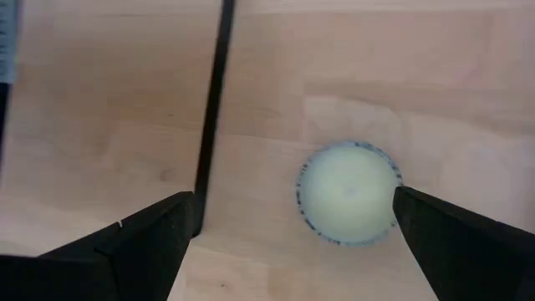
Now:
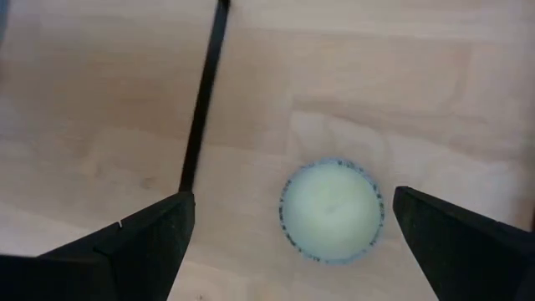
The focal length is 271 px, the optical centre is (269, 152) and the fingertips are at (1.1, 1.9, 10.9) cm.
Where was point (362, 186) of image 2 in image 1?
[381, 167]
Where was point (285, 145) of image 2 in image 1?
[300, 131]
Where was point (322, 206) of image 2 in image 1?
[340, 189]
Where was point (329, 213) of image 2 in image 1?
[348, 196]
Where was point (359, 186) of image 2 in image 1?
[377, 167]
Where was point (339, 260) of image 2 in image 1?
[360, 242]
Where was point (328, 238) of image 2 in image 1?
[348, 221]
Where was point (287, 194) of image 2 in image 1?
[304, 178]
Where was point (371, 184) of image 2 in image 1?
[390, 164]
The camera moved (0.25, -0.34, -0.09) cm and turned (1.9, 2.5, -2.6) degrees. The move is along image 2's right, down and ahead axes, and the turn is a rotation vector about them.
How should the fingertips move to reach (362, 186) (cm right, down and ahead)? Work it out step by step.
In image 1: (381, 167)
Lens distortion: small
Corrected for the turn = (381, 167) rotated by (-1.9, -2.5, 2.6) degrees = (367, 180)
Shift in y = 180 − 186 = -6 px, too small to triangulate
Estimated depth ≈ 15.6 cm
Right of the camera = (x − centre x) × depth / focal length = (362 − 269) × 15.6 / 271 = 5.4 cm
Down from the camera = (y − centre y) × depth / focal length = (186 − 152) × 15.6 / 271 = 2.0 cm
Offset = (right, down, depth) − fingertips = (5.4, 2.0, 15.6) − (1.1, 1.9, 10.9) = (4.3, 0.1, 4.7) cm
Between the fingers? no
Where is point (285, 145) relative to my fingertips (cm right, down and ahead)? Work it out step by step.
In image 1: (300, 131)
Lens distortion: small
Corrected for the turn = (300, 131) rotated by (-1.9, -2.5, 2.6) degrees = (289, 141)
Shift in x = 289 − 285 = 4 px, too small to triangulate
Estimated depth ≈ 20.2 cm
Right of the camera = (x − centre x) × depth / focal length = (285 − 269) × 20.2 / 271 = 1.2 cm
Down from the camera = (y − centre y) × depth / focal length = (145 − 152) × 20.2 / 271 = -0.5 cm
Offset = (right, down, depth) − fingertips = (1.2, -0.5, 20.2) − (1.1, 1.9, 10.9) = (0.1, -2.4, 9.3) cm
Between the fingers? no
